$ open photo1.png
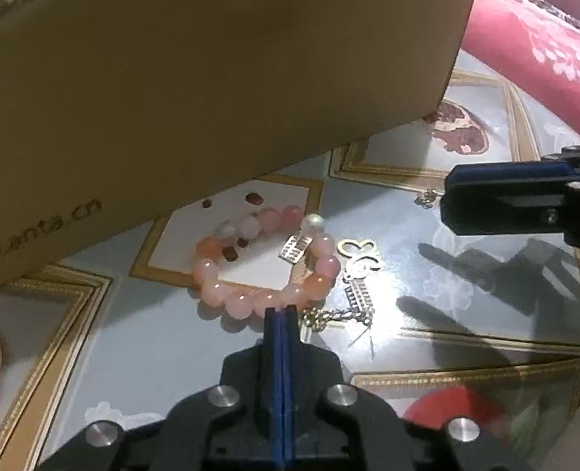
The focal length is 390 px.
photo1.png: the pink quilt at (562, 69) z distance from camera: 25.3 cm
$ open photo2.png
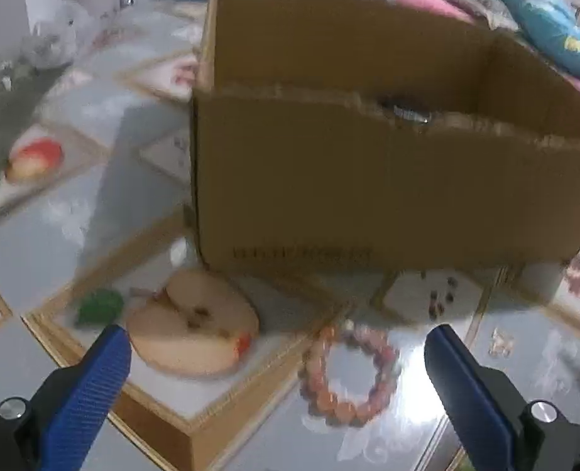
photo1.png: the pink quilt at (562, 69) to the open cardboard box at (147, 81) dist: 33.4 cm
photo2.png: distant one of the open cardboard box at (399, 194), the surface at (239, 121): The open cardboard box at (399, 194)
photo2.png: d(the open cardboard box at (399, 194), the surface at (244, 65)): 22.4 cm
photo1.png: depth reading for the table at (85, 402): 10.8 cm
